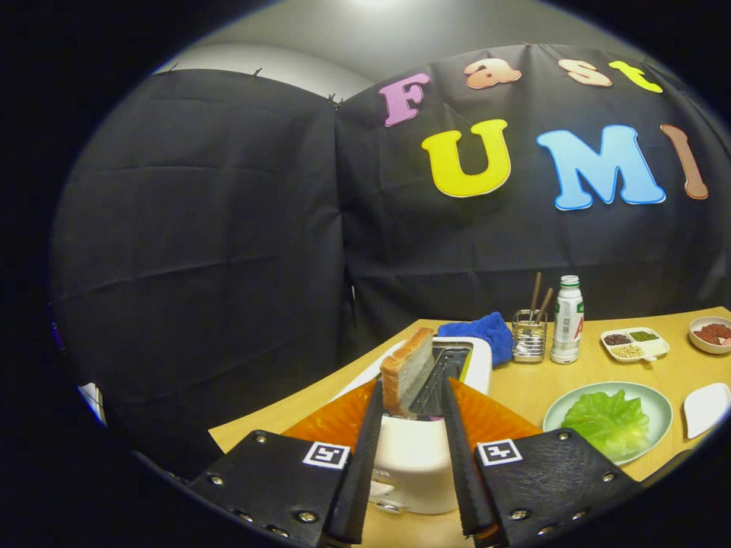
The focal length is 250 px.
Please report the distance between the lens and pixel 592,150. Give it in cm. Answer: approximately 38 centimeters
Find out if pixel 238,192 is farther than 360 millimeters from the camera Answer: yes
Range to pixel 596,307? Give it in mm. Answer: approximately 462 millimeters
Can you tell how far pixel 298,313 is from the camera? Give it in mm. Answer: approximately 907 millimeters
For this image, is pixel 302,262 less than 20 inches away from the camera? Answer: no
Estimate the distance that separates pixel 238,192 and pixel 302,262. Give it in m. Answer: approximately 0.39 meters
